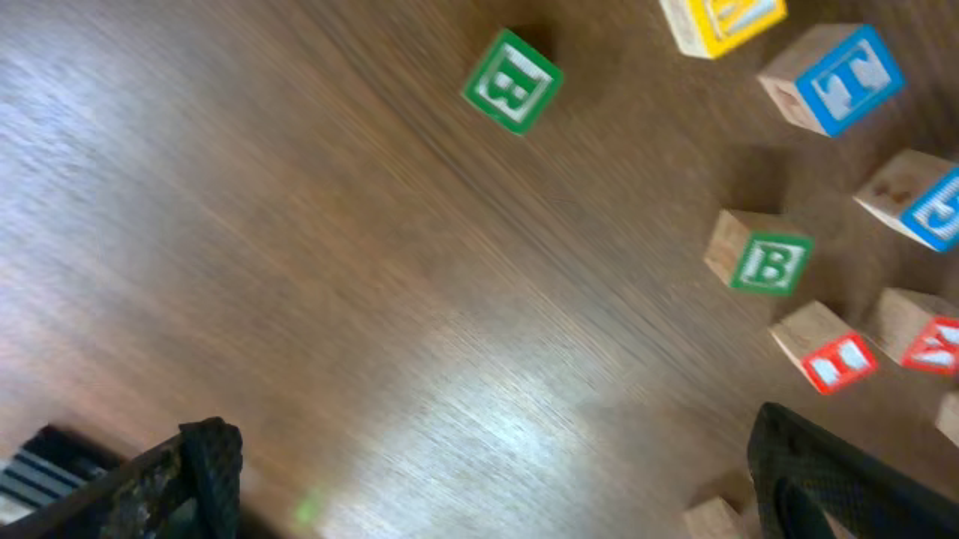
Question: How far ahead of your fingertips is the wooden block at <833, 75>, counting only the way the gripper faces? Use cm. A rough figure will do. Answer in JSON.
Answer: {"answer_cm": 13}

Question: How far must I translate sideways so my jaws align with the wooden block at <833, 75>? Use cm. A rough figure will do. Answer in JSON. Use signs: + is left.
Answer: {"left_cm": -14}

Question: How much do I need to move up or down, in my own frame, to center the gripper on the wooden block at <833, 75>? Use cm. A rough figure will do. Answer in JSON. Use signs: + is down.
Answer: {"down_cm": -6}

